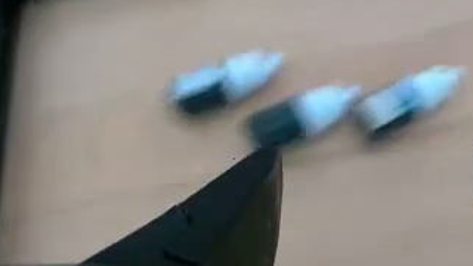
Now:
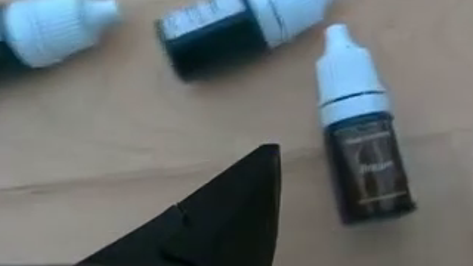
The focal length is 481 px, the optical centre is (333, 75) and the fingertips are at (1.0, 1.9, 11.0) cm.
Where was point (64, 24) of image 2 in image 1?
[254, 72]
